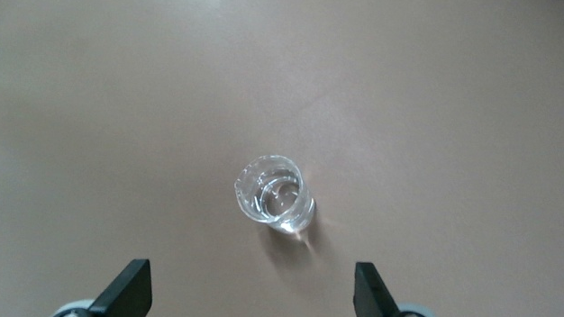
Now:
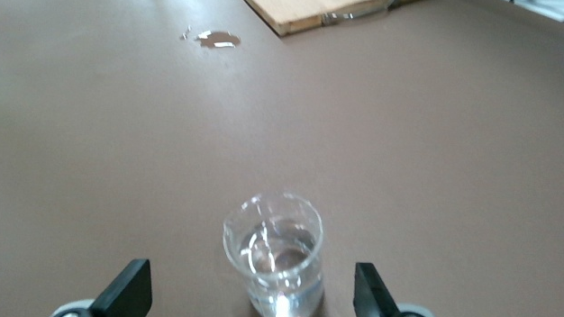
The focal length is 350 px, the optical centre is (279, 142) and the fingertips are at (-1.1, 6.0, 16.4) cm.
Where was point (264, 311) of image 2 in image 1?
[277, 228]
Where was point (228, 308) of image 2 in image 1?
[253, 228]
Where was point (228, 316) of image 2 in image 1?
[254, 233]
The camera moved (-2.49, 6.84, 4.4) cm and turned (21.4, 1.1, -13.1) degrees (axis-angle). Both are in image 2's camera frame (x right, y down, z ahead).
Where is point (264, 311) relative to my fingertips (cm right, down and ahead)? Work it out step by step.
In image 1: (277, 228)
Lens distortion: small
Without the rotation = (277, 228) rotated by (-21.4, -1.1, 13.1) degrees = (229, 383)
Parallax in y = 383 - 311 = 72 px
Pixels from centre = 383 - 142 = 241 px
Depth = (focal length × move down - pixels from centre × move ahead) / parallax = (350 × 6.84 - 241 × 4.4) / 72 = (2394 - 1060.4) / 72 = 1333.6 / 72 = 18.5 cm
Right of the camera = (x - centre x) × depth / focal length = (264 - 279) × 18.5 / 350 = -0.8 cm
Down from the camera = (y - centre y) × depth / focal length = (311 - 142) × 18.5 / 350 = 8.9 cm
Offset = (right, down, depth) - fingertips = (-0.8, 8.9, 18.5) - (-1.1, 6.0, 16.4) = (0.3, 2.9, 2.1) cm
Between the fingers? no
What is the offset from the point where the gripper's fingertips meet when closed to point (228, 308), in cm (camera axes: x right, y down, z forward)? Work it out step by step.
In image 1: (253, 228)
Lens distortion: small
Without the rotation = (253, 228) rotated by (-21.4, -1.1, 13.1) degrees = (202, 377)
Parallax in y = 377 - 308 = 69 px
Pixels from centre = 377 - 142 = 235 px
Depth = (focal length × move down - pixels from centre × move ahead) / parallax = (350 × 6.84 - 235 × 4.4) / 69 = (2394 - 1034) / 69 = 1360 / 69 = 19.7 cm
Right of the camera ≈ -2.9 cm
Down from the camera ≈ 9.5 cm
Offset = (right, down, depth) - fingertips = (-2.9, 9.5, 19.7) - (-1.1, 6.0, 16.4) = (-1.8, 3.5, 3.3) cm
Between the fingers? no
